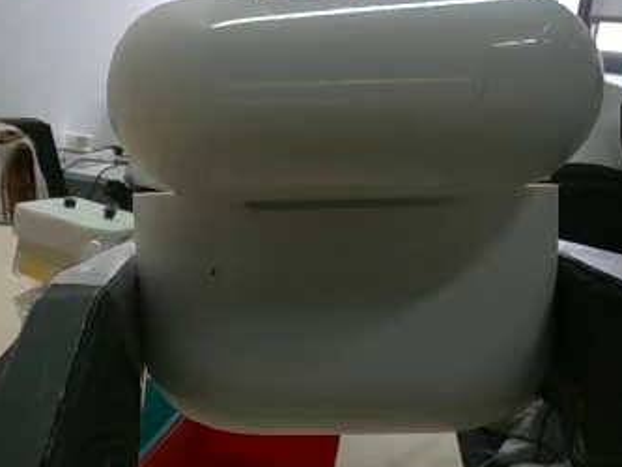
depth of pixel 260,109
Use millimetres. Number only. 73
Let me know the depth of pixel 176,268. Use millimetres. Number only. 88
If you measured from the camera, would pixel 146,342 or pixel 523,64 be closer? pixel 523,64
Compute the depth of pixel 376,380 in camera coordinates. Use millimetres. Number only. 86
